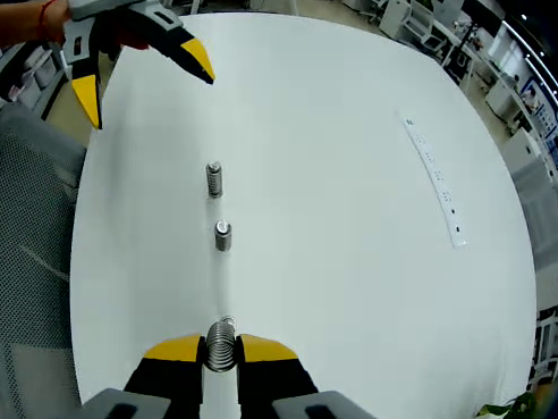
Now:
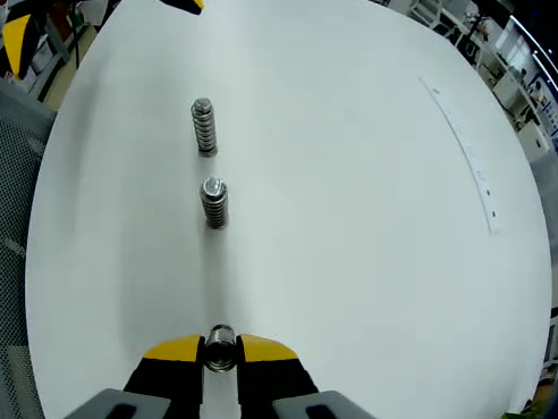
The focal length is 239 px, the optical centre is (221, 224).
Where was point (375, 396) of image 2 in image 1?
[344, 376]
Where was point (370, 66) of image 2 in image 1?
[349, 107]
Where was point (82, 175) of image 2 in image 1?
[117, 207]
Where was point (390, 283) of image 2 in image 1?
[351, 289]
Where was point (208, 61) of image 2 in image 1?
[213, 112]
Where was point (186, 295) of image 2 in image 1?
[202, 297]
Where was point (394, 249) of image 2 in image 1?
[354, 264]
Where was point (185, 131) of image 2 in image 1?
[198, 176]
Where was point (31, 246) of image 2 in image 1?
[74, 262]
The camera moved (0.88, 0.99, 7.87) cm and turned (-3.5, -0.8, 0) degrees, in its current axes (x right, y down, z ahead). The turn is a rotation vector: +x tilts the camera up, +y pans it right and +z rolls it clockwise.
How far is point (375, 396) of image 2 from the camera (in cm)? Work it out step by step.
Same point in image 1: (344, 376)
Lens distortion: too large to triangulate
Estimated depth ≈ 13.2 cm
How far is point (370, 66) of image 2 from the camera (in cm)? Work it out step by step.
Same point in image 1: (349, 107)
Lens distortion: too large to triangulate
Estimated depth ≈ 24.8 cm
